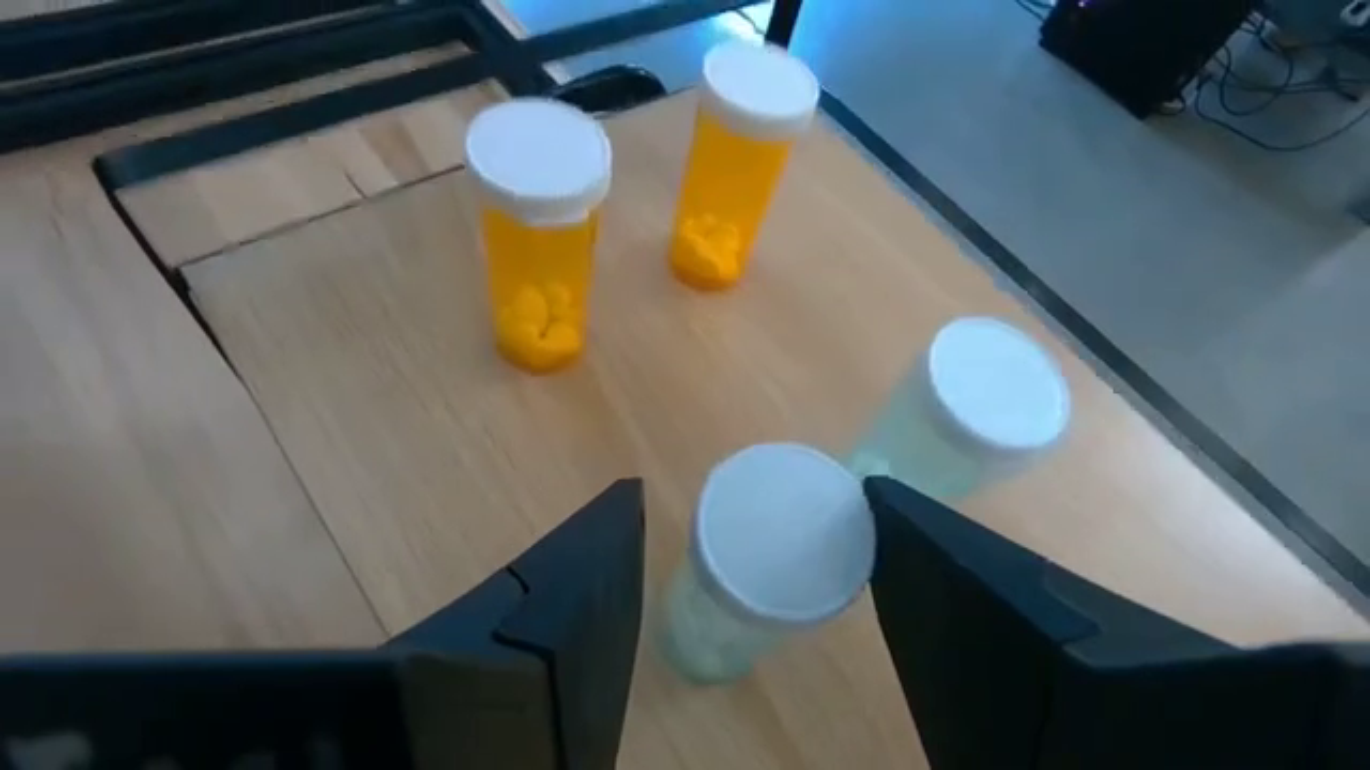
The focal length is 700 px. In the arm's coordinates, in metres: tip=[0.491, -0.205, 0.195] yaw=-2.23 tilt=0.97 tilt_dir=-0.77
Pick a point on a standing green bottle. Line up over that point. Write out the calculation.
Standing green bottle: pixel (760, 561)
Where the gripper would land: (765, 503)
Gap right in the picture ≈ -0.003 m
Gap up in the picture ≈ -0.014 m
Picture right, in the arm's axes = (cos(yaw), sin(yaw)) = (cos(-2.23), sin(-2.23)) = (-0.612, -0.790)
Picture up, in the arm's axes = (-sin(yaw), cos(yaw)) = (0.790, -0.612)
Move = gap right × picture right + gap up × picture up = -0.003 × (-0.612, -0.790) + (-0.014) × (0.790, -0.612) = (-0.009, 0.011) m
Target = tip + move = (0.491, -0.205) + (-0.009, 0.011) = (0.482, -0.194) m
Distance to move = √((-0.009)² + 0.011²) = 0.014 m
Lined up before the move (within 0.02 m)? 0.014 < 0.02, so yes
